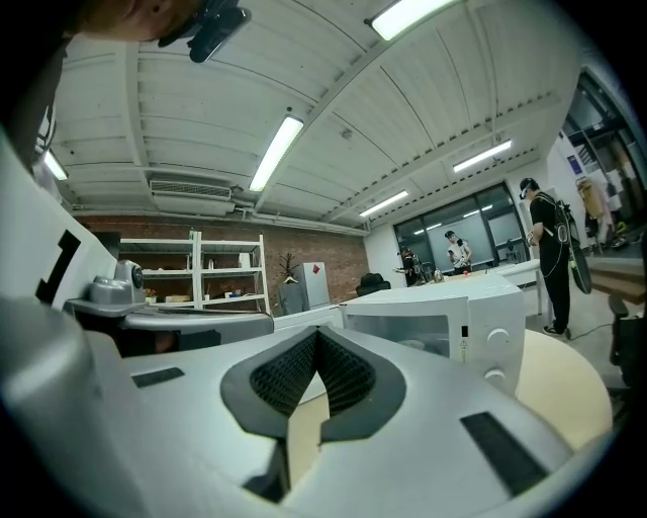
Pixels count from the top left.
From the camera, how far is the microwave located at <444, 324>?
0.43 m

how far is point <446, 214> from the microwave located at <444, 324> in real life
4.41 m

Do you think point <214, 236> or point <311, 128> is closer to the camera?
Point <311, 128>

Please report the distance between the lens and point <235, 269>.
2.11 m

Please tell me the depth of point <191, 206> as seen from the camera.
2.06 m

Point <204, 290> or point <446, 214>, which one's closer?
Point <204, 290>

